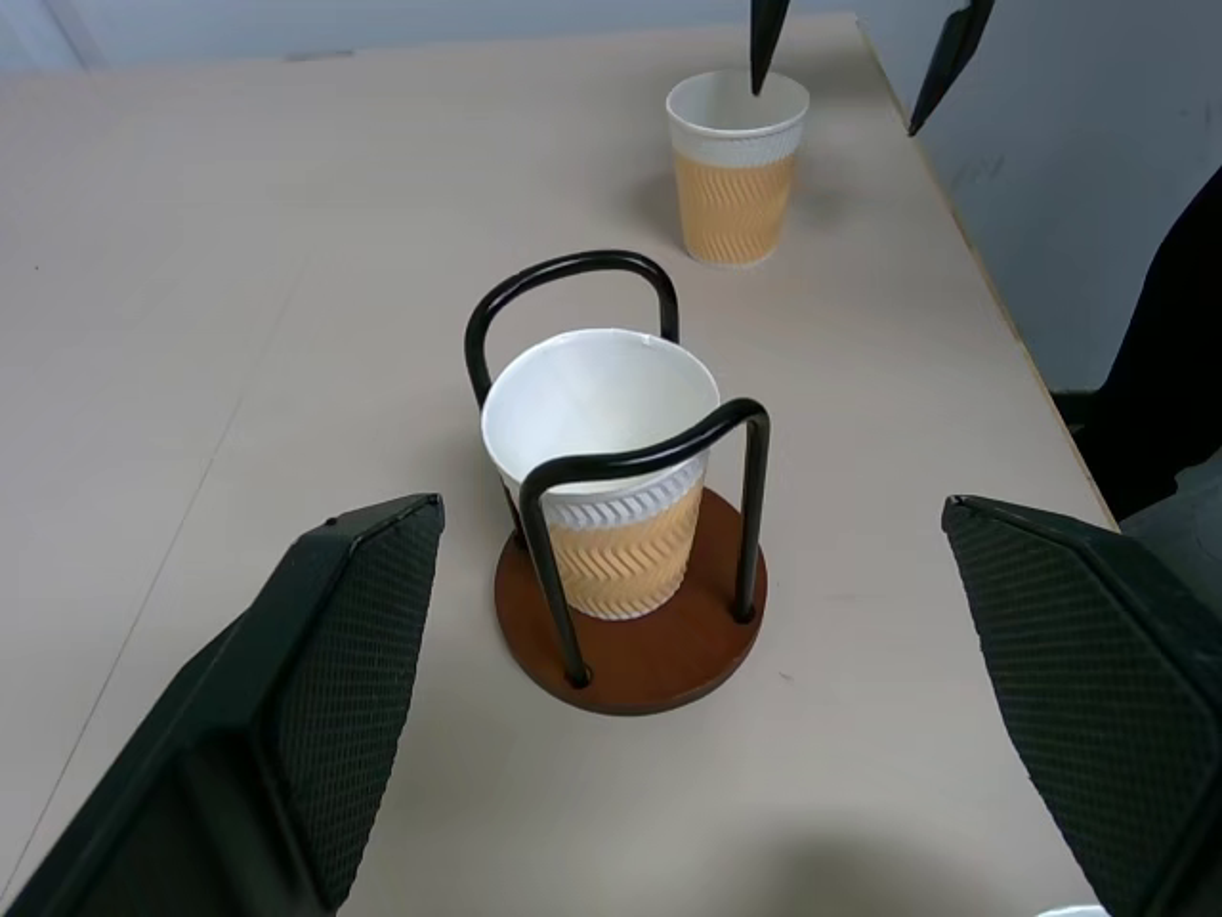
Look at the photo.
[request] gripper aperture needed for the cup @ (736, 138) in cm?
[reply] about 5.9 centimetres
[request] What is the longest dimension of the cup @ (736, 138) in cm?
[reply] about 9.9 centimetres
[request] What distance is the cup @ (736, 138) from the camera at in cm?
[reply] about 35.3 centimetres
